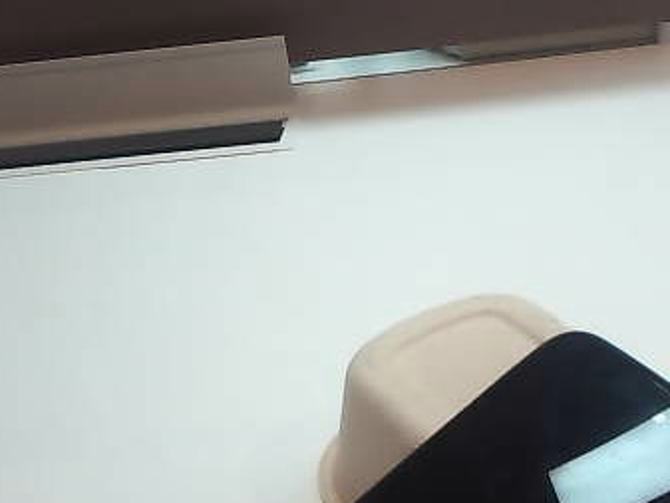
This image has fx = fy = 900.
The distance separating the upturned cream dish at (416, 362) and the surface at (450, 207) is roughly 24 cm.
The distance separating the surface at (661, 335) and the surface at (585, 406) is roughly 16 cm.
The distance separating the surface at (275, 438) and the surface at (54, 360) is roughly 14 cm.
